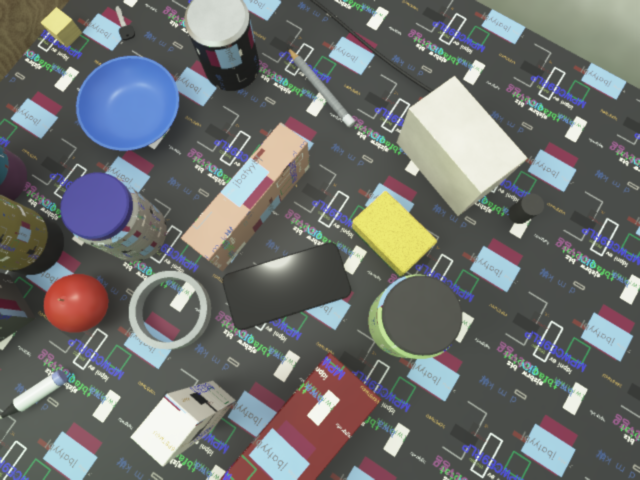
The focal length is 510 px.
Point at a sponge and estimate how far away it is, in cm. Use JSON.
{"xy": [393, 233], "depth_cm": 59.9}
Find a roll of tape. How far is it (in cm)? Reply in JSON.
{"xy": [141, 298], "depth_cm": 60.7}
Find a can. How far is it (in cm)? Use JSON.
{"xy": [223, 42], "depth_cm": 57.3}
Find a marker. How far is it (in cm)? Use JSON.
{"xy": [35, 393], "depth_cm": 58.1}
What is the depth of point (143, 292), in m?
0.604
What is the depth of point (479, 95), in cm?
67.6
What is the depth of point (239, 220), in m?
0.557
